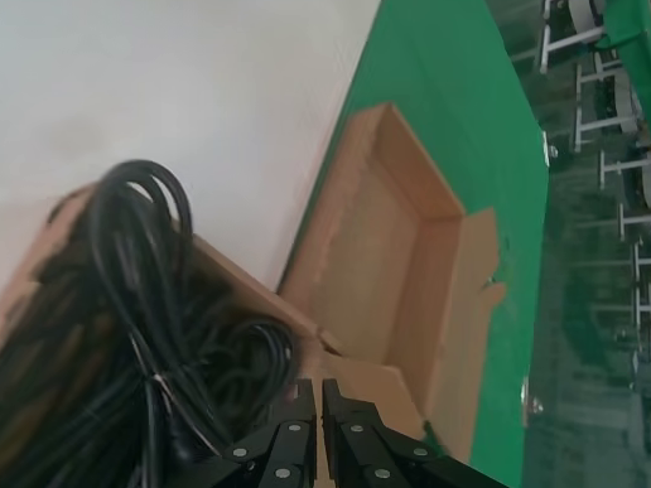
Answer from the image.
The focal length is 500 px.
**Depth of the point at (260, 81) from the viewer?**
I'd estimate 401 millimeters.

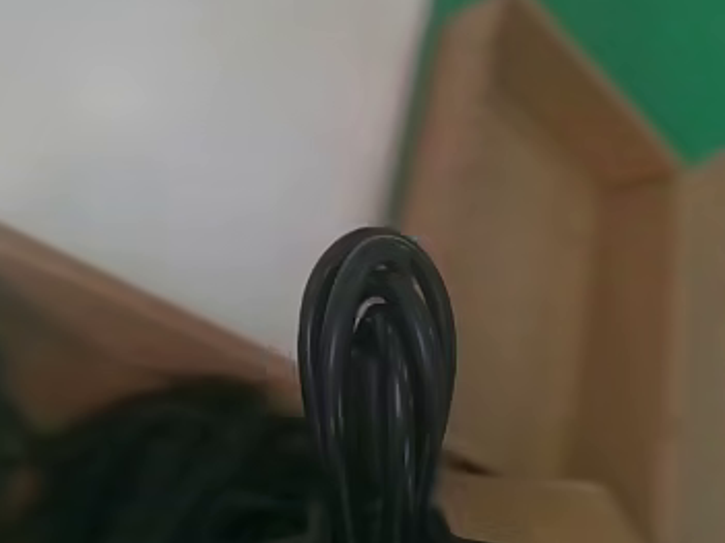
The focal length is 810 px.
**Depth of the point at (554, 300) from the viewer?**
I'd estimate 471 millimeters.

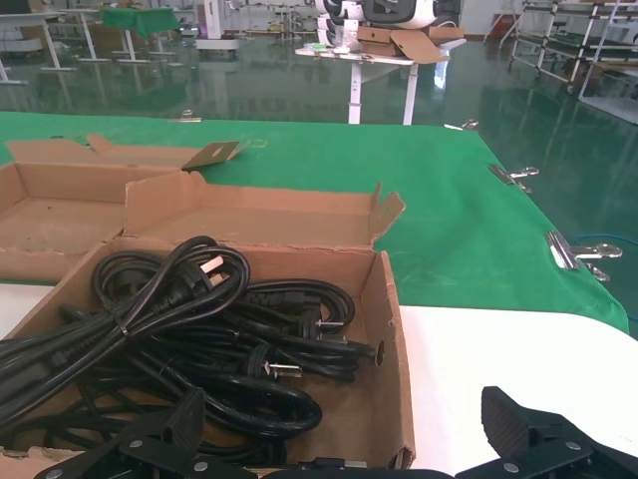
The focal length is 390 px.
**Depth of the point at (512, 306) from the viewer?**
I'd estimate 350 millimeters.

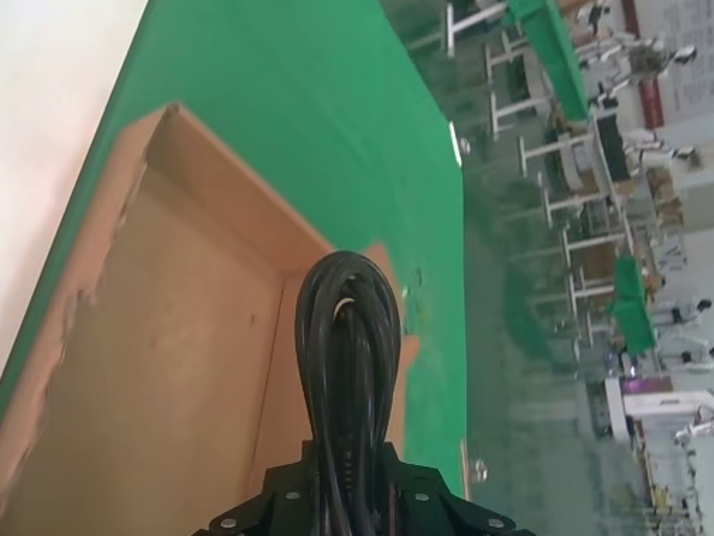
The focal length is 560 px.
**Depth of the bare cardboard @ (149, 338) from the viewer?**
I'd estimate 313 millimeters.

